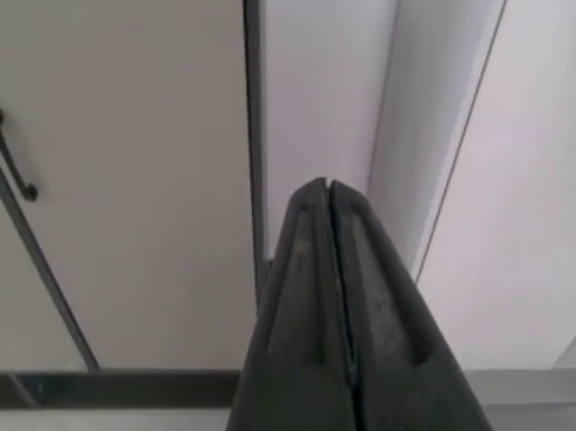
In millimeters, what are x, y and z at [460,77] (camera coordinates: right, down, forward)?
(144, -115, 466)

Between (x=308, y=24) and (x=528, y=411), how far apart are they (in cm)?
73.0

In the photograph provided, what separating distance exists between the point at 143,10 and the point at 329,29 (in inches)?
14.39

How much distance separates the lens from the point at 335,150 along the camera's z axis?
856 millimetres

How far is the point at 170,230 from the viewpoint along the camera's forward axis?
57.0cm

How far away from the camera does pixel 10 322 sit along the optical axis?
701mm

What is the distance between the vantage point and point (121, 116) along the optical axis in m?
0.461

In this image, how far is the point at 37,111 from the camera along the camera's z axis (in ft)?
1.504

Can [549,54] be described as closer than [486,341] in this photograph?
Yes

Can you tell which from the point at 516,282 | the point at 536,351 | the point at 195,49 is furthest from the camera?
the point at 536,351

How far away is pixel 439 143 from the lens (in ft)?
1.723

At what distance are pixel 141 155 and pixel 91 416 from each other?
1.965ft

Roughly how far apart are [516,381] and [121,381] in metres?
0.664

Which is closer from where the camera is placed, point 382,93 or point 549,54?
point 549,54

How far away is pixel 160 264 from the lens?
2.010ft

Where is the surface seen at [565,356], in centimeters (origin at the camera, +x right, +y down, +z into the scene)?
(42.7, 21.8, 85.4)

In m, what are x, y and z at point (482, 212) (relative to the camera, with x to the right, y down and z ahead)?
(0.195, -0.003, 0.561)

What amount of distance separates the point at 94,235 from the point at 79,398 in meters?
0.459

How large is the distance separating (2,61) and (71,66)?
5.3cm

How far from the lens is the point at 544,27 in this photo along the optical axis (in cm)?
41.0

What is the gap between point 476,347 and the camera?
779 millimetres

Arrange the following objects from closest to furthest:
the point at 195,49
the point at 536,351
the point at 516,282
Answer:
the point at 195,49 → the point at 516,282 → the point at 536,351

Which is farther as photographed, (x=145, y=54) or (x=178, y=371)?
(x=178, y=371)
